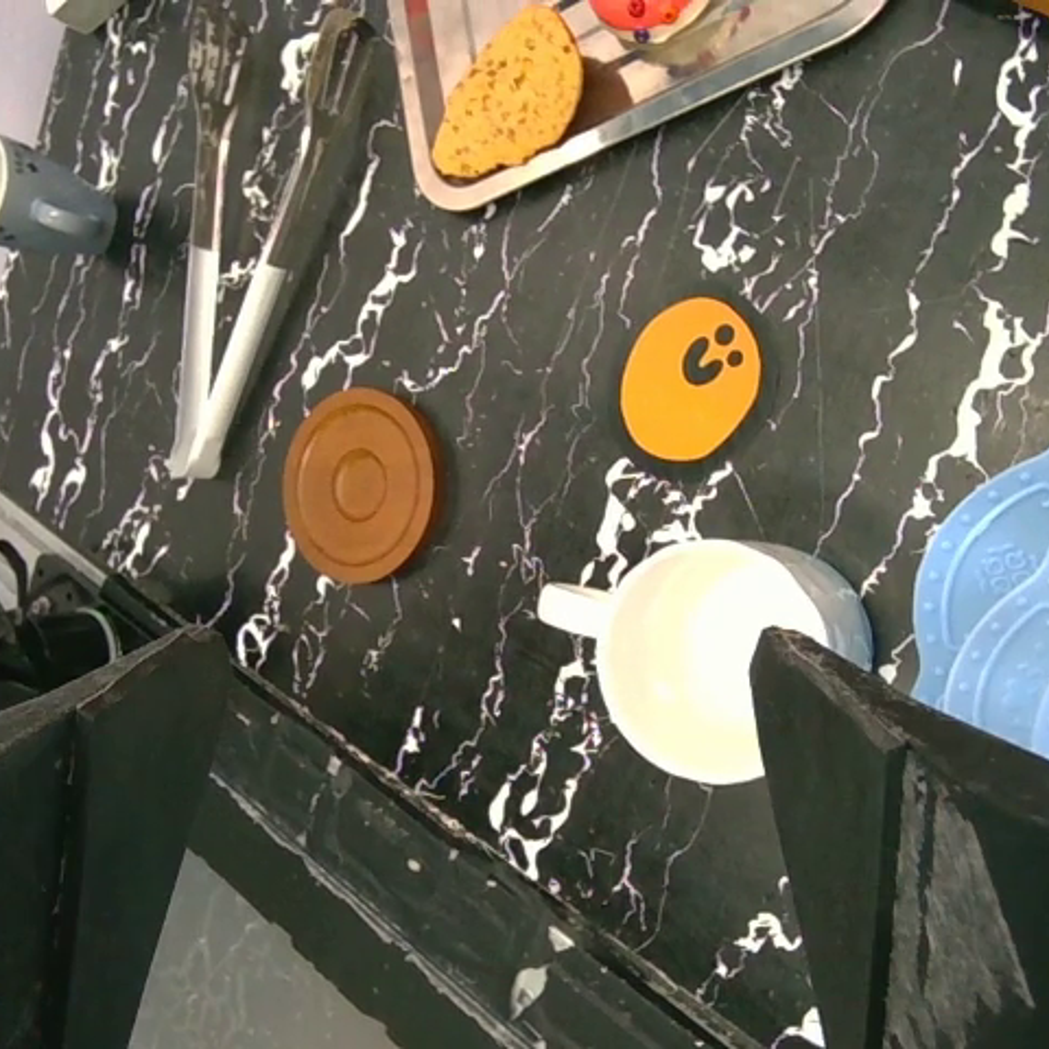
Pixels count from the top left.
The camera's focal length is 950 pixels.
- What is the camera-relative position of the yellow cookie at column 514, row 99, in cm, with the axes x right, y up, z backward?
= [-0.9, 21.4, -46.4]
